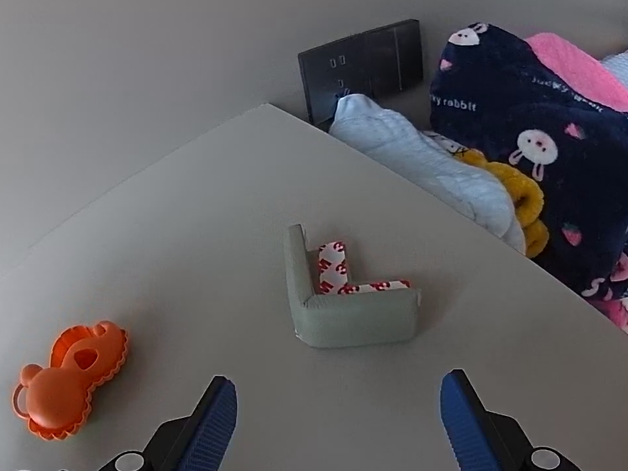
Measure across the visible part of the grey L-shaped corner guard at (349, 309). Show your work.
Actual size ≈ 6.5 cm
Endpoints: (286, 275), (408, 341)
Size in the image = √((408 − 286)² + (341 − 275)²) = 139 px
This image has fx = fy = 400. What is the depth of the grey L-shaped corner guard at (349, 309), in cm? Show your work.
Distance from the camera = focal length × actual size / size in the image = 400 × 6.5 / 139 = 18.7 cm
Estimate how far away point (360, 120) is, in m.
0.403
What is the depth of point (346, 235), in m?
0.243
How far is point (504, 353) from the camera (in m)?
0.183
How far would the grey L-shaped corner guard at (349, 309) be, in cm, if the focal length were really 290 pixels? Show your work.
Distance from the camera = focal length × actual size / size in the image = 290 × 6.5 / 139 = 13.6 cm
